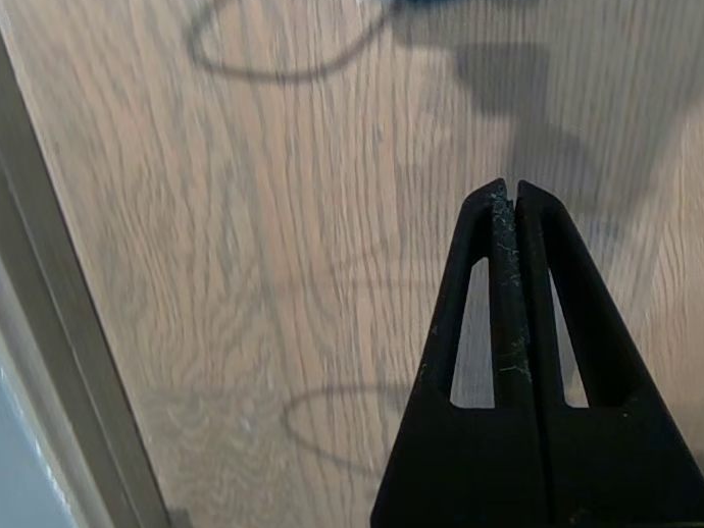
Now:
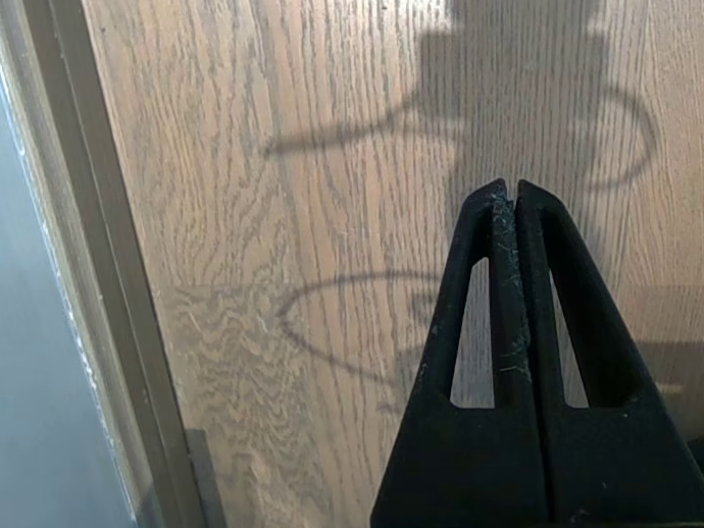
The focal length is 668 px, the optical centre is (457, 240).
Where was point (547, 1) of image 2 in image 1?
[567, 137]
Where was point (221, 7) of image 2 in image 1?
[193, 124]
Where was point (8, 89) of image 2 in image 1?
out of view
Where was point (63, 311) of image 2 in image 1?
[30, 448]
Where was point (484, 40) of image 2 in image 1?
[493, 172]
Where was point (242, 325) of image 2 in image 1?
[224, 424]
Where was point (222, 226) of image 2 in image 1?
[201, 337]
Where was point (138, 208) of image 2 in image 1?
[107, 318]
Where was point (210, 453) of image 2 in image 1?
out of view
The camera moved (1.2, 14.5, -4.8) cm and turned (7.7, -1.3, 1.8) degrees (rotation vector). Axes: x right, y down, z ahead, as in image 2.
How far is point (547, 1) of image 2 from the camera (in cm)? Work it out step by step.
Match in image 1: (567, 137)
Lens distortion: small
Corrected for the turn = (567, 137) rotated by (-7.7, 1.3, -1.8) degrees = (579, 224)
Shift in y = 224 - 1 = 223 px
Pixels from centre = 224 - 240 = -16 px
Depth = (focal length * move down - pixels from centre * move ahead) / shift = (668 * 14.5 - (-16) * (-4.8)) / 223 = (9686 - 76.8) / 223 = 9609.2 / 223 = 43.1 cm
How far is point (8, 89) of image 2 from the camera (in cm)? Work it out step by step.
Match in image 1: out of view, so can't triangulate
Estimated depth ~ 38.4 cm
